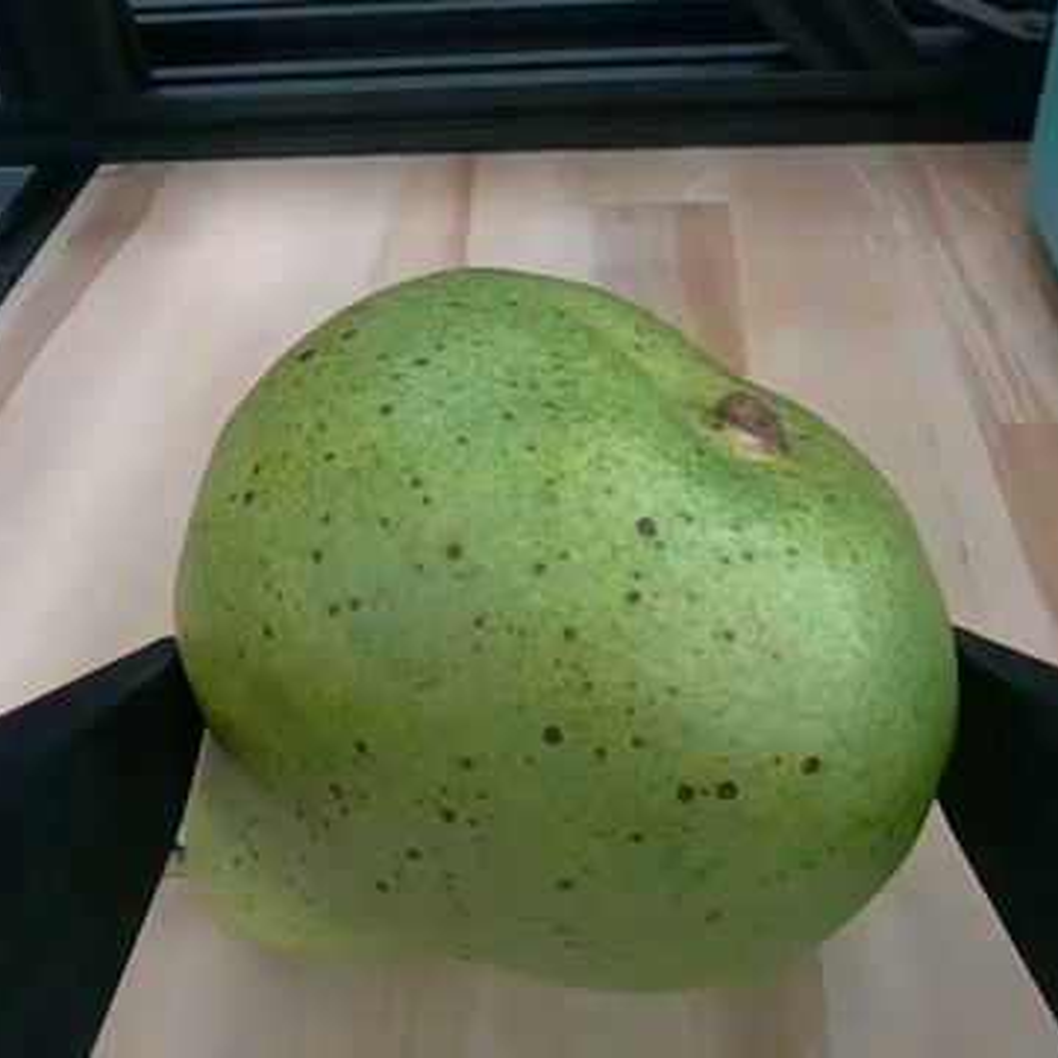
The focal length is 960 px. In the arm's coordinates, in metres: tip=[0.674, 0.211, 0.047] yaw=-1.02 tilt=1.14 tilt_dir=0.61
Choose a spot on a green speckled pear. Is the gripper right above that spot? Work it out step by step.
Green speckled pear: at (565, 615)
Going straight down, the gripper lands at: (579, 683)
Offset right in the picture ≈ 0.000 m
Offset up in the picture ≈ -0.014 m (measured parallel to the ground, though from here the point appears above the landing spot)
Picture right, in the arm's axes = (cos(yaw), sin(yaw)) = (cos(-1.02), sin(-1.02)) = (0.523, -0.852)
Picture up, in the arm's axes = (-sin(yaw), cos(yaw)) = (0.852, 0.523)
Move = offset right · picture right + offset up · picture up = 0.000 · (0.523, -0.852) + (-0.014) · (0.852, 0.523) = (-0.012, -0.007) m
Target = tip + move = (0.674, 0.211) + (-0.012, -0.007) = (0.662, 0.204) m
Distance to move = √((-0.012)² + (-0.007)²) = 0.014 m
Lined up (within 0.02 m)? 0.014 < 0.02, so yes
